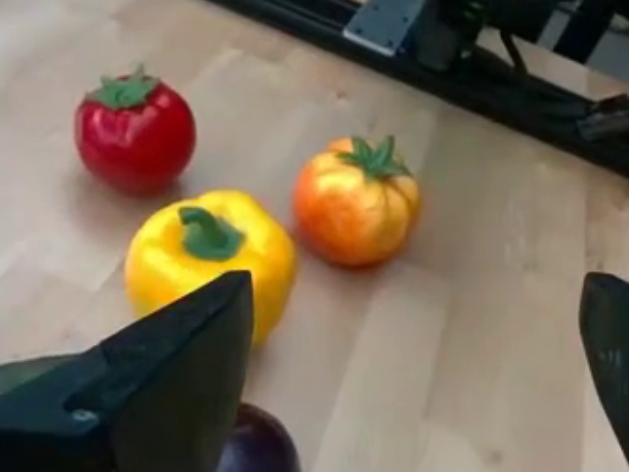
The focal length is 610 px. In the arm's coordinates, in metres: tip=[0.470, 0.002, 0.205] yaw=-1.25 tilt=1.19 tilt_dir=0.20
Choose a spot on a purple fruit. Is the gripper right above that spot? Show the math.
Purple fruit: at (248, 463)
Going straight down, the gripper lands: below the picture
Error right in the picture: about -0.011 m
Error up in the picture: about 0.035 m
Picture right, in the arm's axes = (cos(yaw), sin(yaw)) = (cos(-1.25), sin(-1.25)) = (0.315, -0.949)
Picture up, in the arm's axes = (-sin(yaw), cos(yaw)) = (0.949, 0.315)
Move = error right * picture right + error up * picture up = -0.011 * (0.315, -0.949) + 0.035 * (0.949, 0.315) = (0.030, 0.021) m
Goal = tip + move = (0.470, 0.002) + (0.030, 0.021) = (0.500, 0.023) m
Distance to move = sqrt(0.030^2 + 0.021^2) = 0.037 m
Lined up (within 0.02 m)? 0.037 >= 0.02, so no
